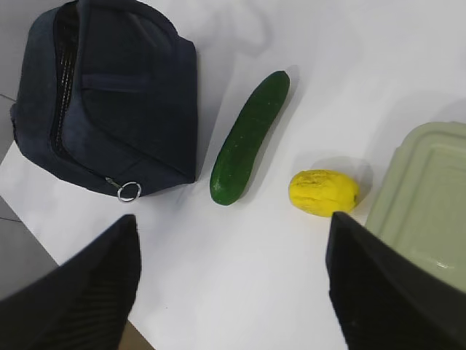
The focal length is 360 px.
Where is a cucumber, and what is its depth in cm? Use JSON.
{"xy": [249, 135], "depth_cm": 41.3}
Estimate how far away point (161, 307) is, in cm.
44.5
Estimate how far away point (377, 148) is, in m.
0.36
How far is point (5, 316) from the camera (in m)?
0.07
